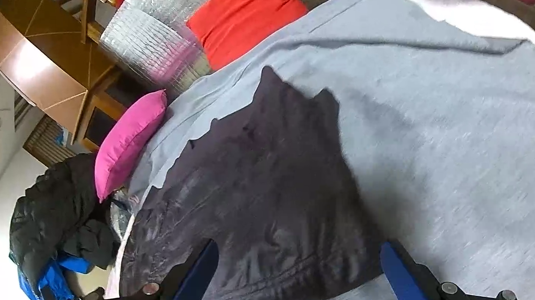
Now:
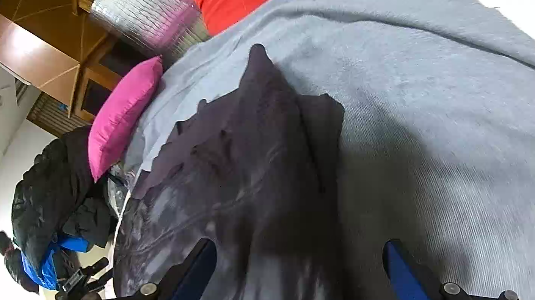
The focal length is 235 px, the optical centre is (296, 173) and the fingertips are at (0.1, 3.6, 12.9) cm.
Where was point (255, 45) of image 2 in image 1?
[265, 67]
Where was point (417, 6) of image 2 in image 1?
[389, 29]
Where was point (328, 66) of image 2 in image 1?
[324, 79]
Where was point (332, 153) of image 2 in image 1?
[334, 136]
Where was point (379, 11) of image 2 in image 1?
[361, 36]
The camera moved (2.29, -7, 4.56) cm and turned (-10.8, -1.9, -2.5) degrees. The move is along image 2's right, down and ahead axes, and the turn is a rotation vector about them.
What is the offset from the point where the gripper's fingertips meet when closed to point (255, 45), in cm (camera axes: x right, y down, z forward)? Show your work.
In image 1: (265, 67)
Lens distortion: too large to triangulate
Estimated depth ≈ 27.1 cm
Right of the camera ≈ -5.4 cm
Down from the camera ≈ -16.7 cm
From the fingertips = (right, down, depth) - fingertips = (-5.4, -16.7, 27.1) - (0.1, 3.6, 12.9) = (-5.5, -20.3, 14.2) cm
Would the fingertips close on that exact spot? no
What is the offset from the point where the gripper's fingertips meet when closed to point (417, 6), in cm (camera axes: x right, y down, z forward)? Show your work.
In image 1: (389, 29)
Lens distortion: too large to triangulate
Estimated depth ≈ 16.8 cm
Right of the camera ≈ 12.2 cm
Down from the camera ≈ -16.8 cm
From the fingertips = (right, down, depth) - fingertips = (12.2, -16.8, 16.8) - (0.1, 3.6, 12.9) = (12.1, -20.4, 3.9) cm
Would the fingertips close on that exact spot? no
